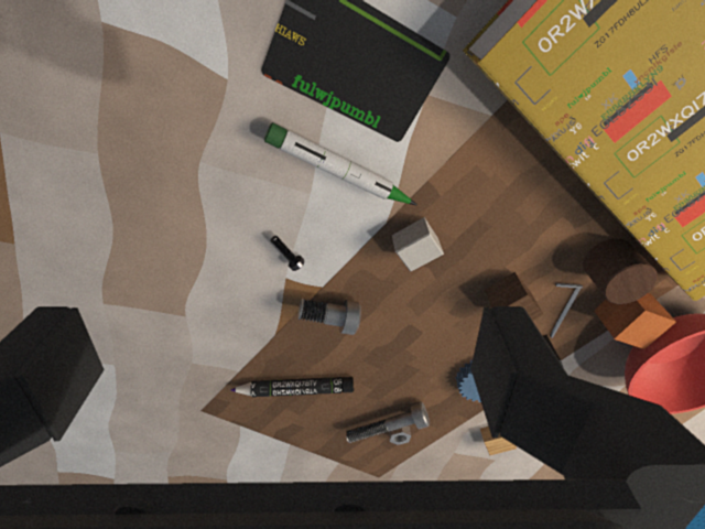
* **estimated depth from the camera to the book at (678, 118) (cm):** 22
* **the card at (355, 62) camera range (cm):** 23
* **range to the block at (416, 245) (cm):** 28
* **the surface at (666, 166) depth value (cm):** 24
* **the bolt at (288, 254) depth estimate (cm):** 29
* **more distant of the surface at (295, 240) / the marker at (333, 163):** surface at (295, 240)
